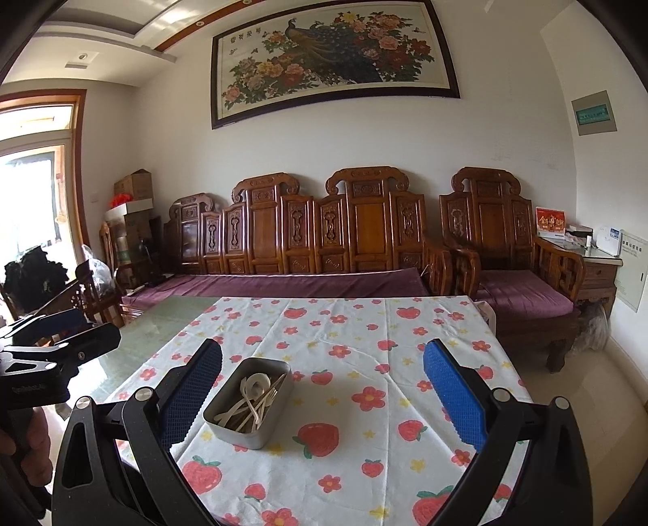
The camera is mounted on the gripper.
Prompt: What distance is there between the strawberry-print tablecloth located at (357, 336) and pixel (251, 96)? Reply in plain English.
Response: 1.8 m or so.

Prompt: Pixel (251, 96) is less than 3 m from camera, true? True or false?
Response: True.

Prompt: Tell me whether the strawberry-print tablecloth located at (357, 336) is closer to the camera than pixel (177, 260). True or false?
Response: True.

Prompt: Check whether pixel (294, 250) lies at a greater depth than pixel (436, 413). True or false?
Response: True.

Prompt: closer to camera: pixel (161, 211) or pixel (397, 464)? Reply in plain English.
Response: Going with pixel (397, 464).

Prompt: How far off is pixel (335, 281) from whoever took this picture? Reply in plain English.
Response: 1.4 m from the camera.

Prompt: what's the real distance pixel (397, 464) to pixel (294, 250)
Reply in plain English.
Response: That's roughly 1.4 m.

